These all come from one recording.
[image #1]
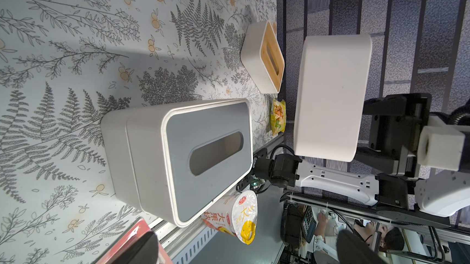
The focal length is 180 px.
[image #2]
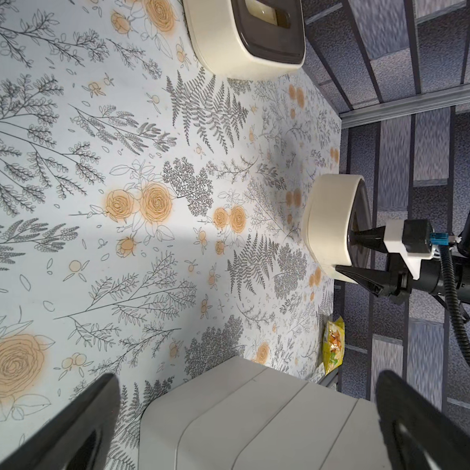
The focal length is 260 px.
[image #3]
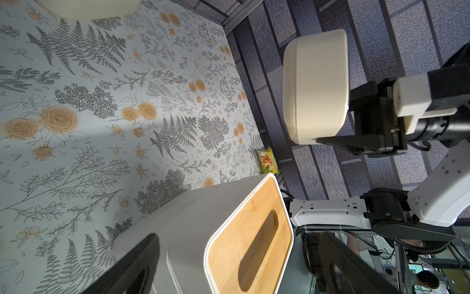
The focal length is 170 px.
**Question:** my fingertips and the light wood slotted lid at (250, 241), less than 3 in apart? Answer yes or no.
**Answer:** No

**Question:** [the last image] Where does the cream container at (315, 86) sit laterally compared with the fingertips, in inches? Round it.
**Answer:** Right by 4 in

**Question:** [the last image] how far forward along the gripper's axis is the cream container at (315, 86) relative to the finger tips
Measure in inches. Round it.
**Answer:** About 5 in

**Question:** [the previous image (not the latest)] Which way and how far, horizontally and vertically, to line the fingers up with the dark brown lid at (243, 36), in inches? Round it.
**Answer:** Left by 0 in / up by 5 in

